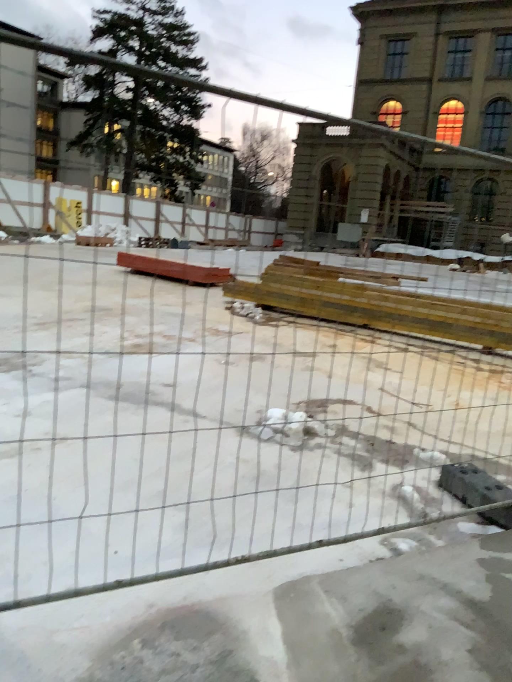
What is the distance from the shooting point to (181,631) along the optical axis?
7.03 ft

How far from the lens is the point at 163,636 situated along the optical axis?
2.11m

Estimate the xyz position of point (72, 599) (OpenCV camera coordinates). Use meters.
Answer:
(-0.71, 1.04, 2.20)

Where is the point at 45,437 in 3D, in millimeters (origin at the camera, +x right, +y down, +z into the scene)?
(-1364, 674, 3686)

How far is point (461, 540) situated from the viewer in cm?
296

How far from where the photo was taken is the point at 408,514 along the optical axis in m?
3.22

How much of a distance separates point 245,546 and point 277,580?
210mm

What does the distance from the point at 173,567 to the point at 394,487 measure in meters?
1.67

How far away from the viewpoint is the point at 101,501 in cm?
289

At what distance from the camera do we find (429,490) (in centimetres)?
356

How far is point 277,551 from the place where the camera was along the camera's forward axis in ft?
8.74

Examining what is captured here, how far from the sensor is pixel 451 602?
2.42 metres

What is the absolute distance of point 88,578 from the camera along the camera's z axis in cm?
239

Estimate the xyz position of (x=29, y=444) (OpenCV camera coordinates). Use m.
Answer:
(-1.42, 0.70, 3.57)
